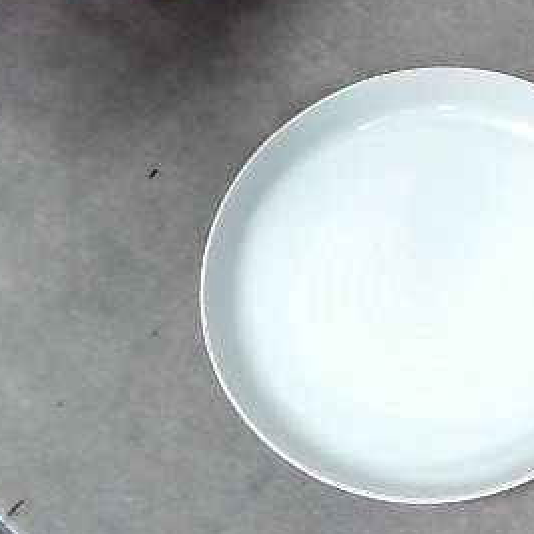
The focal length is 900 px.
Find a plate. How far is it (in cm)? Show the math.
Location: (435, 264)
Endpoints: (435, 68), (435, 501)
Size in pixels = 501 - 68 = 433 px
Actual size ≈ 18.4 cm
Distance = focal length × actual size / size in pixels = 900 × 18.4 / 433 = 38.2 cm
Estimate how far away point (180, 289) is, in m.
0.39
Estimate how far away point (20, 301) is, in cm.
40.2
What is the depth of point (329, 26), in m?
0.42
